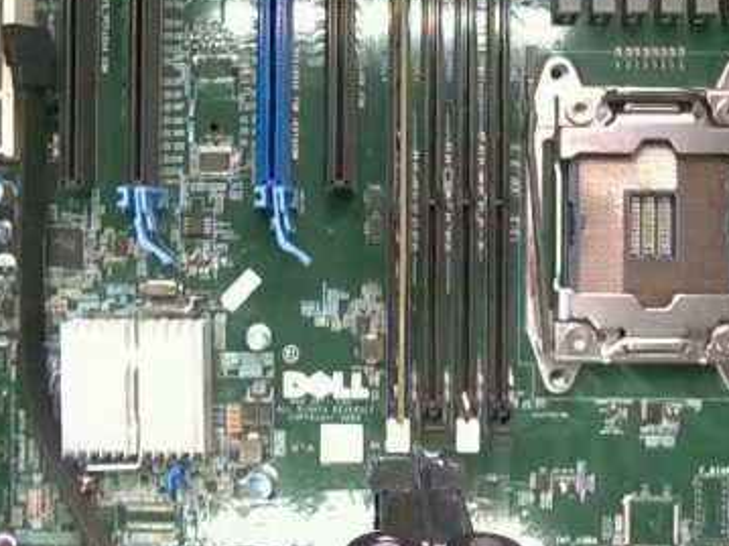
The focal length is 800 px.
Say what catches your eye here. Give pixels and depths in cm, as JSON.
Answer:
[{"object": "empty CPU socket", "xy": [648, 218], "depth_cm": 24.4}]

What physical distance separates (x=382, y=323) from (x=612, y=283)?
7.2cm

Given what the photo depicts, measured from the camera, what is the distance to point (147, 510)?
0.840ft

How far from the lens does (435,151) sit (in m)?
0.25

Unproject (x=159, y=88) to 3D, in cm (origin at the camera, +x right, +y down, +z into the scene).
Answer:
(-6.5, -5.8, 25.1)

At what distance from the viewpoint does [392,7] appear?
24.6cm

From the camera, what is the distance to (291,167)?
250 millimetres

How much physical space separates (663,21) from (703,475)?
142 mm

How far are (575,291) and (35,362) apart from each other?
17.0cm

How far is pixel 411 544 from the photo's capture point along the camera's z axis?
0.12 m

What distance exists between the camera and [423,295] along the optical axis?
248mm

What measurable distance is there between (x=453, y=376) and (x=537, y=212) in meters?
0.06

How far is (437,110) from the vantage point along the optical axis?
24.6 centimetres

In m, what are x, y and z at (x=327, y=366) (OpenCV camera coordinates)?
(-0.011, 0.029, 0.252)

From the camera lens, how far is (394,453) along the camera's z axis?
0.25 m
